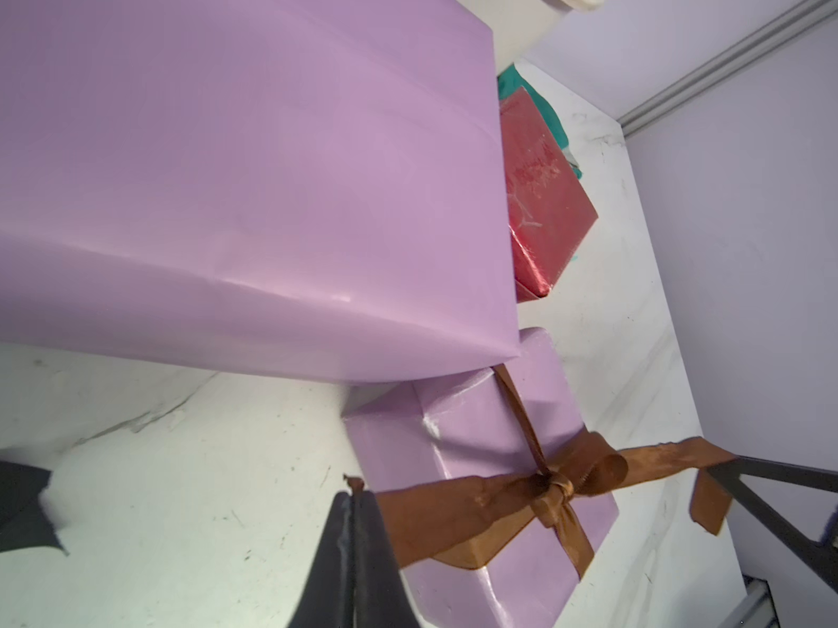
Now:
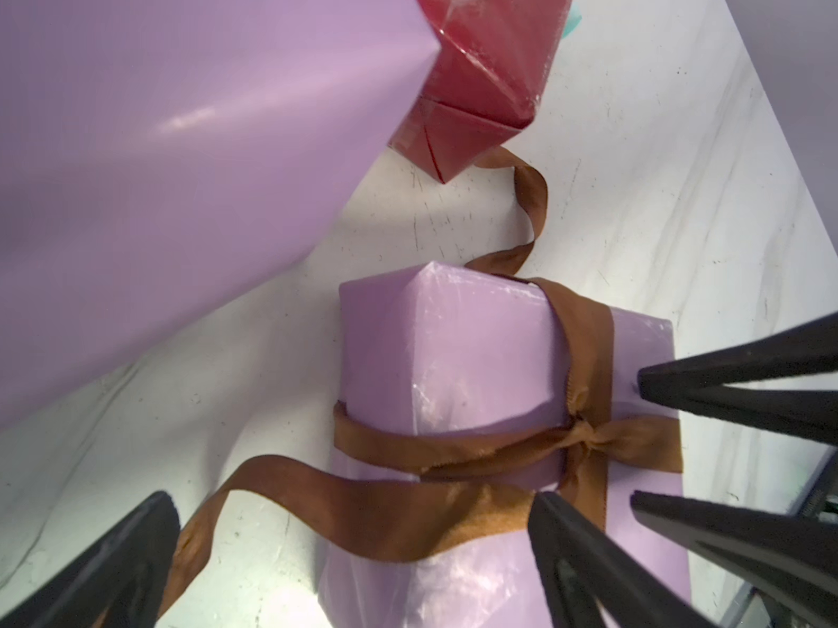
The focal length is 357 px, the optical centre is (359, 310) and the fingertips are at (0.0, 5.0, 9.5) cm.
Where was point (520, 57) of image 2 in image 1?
[547, 262]
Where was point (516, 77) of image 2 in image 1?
[543, 270]
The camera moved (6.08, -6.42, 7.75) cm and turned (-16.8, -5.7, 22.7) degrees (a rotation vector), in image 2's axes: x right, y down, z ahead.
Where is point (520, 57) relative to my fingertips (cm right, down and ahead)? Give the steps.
Same point in image 1: (547, 262)
Lens distortion: small
Corrected for the turn = (547, 262) rotated by (16.8, 5.7, -22.7) degrees = (559, 50)
Parallax in x = 559 - 520 = 39 px
Pixels from centre = 559 - 359 = 200 px
Depth = (focal length * move right - pixels from centre * move ahead) / parallax = (357 * 6.08 - 200 * 7.75) / 39 = (2170.56 - 1550) / 39 = 620.56 / 39 = 15.9 cm
Right of the camera ~ 7.2 cm
Down from the camera ~ -10.6 cm
Offset = (right, down, depth) - fingertips = (7.2, -10.6, 15.9) - (0.0, 5.0, 9.5) = (7.2, -15.6, 6.4) cm
Between the fingers? no
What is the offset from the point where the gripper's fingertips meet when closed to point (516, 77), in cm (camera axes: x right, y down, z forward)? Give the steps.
Same point in image 1: (543, 270)
Lens distortion: small
Corrected for the turn = (543, 270) rotated by (16.8, 5.7, -22.7) degrees = (557, 62)
Parallax in x = 557 - 516 = 41 px
Pixels from centre = 557 - 359 = 198 px
Depth = (focal length * move right - pixels from centre * move ahead) / parallax = (357 * 6.08 - 198 * 7.75) / 41 = (2170.56 - 1534.5) / 41 = 636.06 / 41 = 15.5 cm
Right of the camera ~ 6.9 cm
Down from the camera ~ -9.5 cm
Offset = (right, down, depth) - fingertips = (6.9, -9.5, 15.5) - (0.0, 5.0, 9.5) = (6.9, -14.5, 6.0) cm
Between the fingers? no
